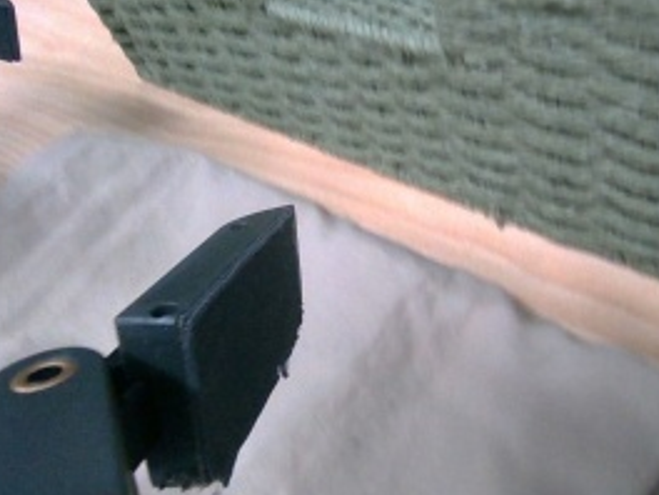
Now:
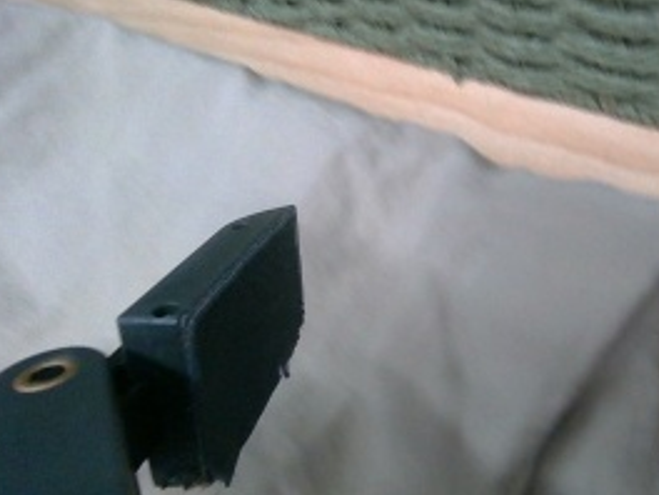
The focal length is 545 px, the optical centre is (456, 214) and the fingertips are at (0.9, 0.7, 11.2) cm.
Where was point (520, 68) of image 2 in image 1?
[556, 221]
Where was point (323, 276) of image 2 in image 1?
[386, 410]
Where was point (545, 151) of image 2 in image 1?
[576, 298]
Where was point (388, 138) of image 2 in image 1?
[442, 284]
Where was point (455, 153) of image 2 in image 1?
[499, 302]
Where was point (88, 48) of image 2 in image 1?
[185, 182]
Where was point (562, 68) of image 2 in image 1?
[595, 215]
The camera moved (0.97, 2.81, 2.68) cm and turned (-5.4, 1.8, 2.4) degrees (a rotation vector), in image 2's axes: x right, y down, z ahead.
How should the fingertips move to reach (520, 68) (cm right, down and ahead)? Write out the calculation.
Same point in image 1: (556, 221)
Lens distortion: small
Corrected for the turn = (556, 221) rotated by (5.4, -1.8, -2.4) degrees = (538, 166)
Shift in y = 166 - 68 = 98 px
Pixels from centre = 166 - 214 = -48 px
Depth = (focal length · move down - pixels from centre · move ahead) / shift = (545 · 2.81 - (-48) · 2.68) / 98 = (1531.45 - (-128.64)) / 98 = 1660.09 / 98 = 16.9 cm
Right of the camera = (x - centre x) · depth / focal length = (520 - 456) · 16.9 / 545 = 2.0 cm
Down from the camera = (y - centre y) · depth / focal length = (68 - 214) · 16.9 / 545 = -4.5 cm
From the fingertips = (right, down, depth) - fingertips = (2.0, -4.5, 16.9) - (0.9, 0.7, 11.2) = (1.1, -5.2, 5.7) cm
Between the fingers? no
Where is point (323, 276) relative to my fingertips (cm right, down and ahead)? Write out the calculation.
Same point in image 1: (386, 410)
Lens distortion: small
Corrected for the turn = (386, 410) rotated by (5.4, -1.8, -2.4) degrees = (378, 357)
Shift in y = 357 - 276 = 81 px
Pixels from centre = 357 - 214 = 143 px
Depth = (focal length · move down - pixels from centre · move ahead) / shift = (545 · 2.81 - 143 · 2.68) / 81 = (1531.45 - 383.24) / 81 = 1148.21 / 81 = 14.2 cm
Right of the camera = (x - centre x) · depth / focal length = (323 - 456) · 14.2 / 545 = -3.5 cm
Down from the camera = (y - centre y) · depth / focal length = (276 - 214) · 14.2 / 545 = 1.6 cm
From the fingertips = (right, down, depth) - fingertips = (-3.5, 1.6, 14.2) - (0.9, 0.7, 11.2) = (-4.4, 0.9, 3.0) cm
Between the fingers? no
